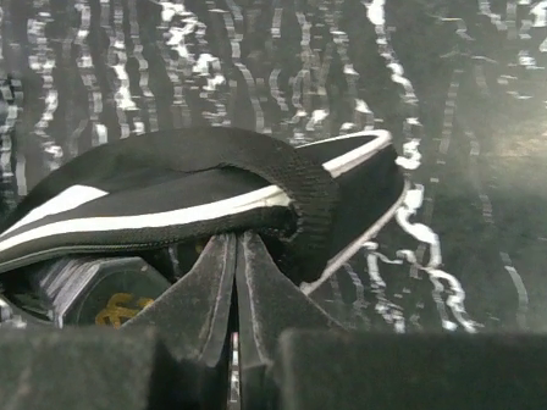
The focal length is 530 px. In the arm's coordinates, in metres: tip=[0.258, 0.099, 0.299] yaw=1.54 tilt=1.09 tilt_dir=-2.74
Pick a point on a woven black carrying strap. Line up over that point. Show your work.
Woven black carrying strap: pixel (308, 183)
Going straight down, the gripper lands at: (499, 222)
Offset right in the picture ≈ 0.018 m (measured parallel to the ground, though from here the point appears left of the landing spot)
Offset up in the picture ≈ 0.017 m
Picture right, in the arm's axes = (cos(yaw), sin(yaw)) = (cos(1.54), sin(1.54)) = (0.031, 1.000)
Picture up, in the arm's axes = (-sin(yaw), cos(yaw)) = (-1.000, 0.031)
Move = offset right × picture right + offset up × picture up = 0.018 × (0.031, 1.000) + 0.017 × (-1.000, 0.031) = (-0.016, 0.019) m
Target = tip + move = (0.258, 0.099) + (-0.016, 0.019) = (0.242, 0.118) m
Distance to move = √((-0.016)² + 0.019²) = 0.025 m
Already lined up (within 0.02 m)? 0.025 ≥ 0.02, so no
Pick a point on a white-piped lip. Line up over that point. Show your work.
White-piped lip: pixel (269, 197)
Going straight down, the gripper lands at: (499, 222)
Offset right in the picture ≈ 0.011 m (measured parallel to the ground, though from here the point appears left of the landing spot)
Offset up in the picture ≈ 0.012 m
Picture right, in the arm's axes = (cos(yaw), sin(yaw)) = (cos(1.54), sin(1.54)) = (0.031, 1.000)
Picture up, in the arm's axes = (-sin(yaw), cos(yaw)) = (-1.000, 0.031)
Move = offset right × picture right + offset up × picture up = 0.011 × (0.031, 1.000) + 0.012 × (-1.000, 0.031) = (-0.012, 0.011) m
Target = tip + move = (0.258, 0.099) + (-0.012, 0.011) = (0.246, 0.110) m
Distance to move = √((-0.012)² + 0.011²) = 0.016 m
Already lined up (within 0.02 m)? 0.016 < 0.02, so yes
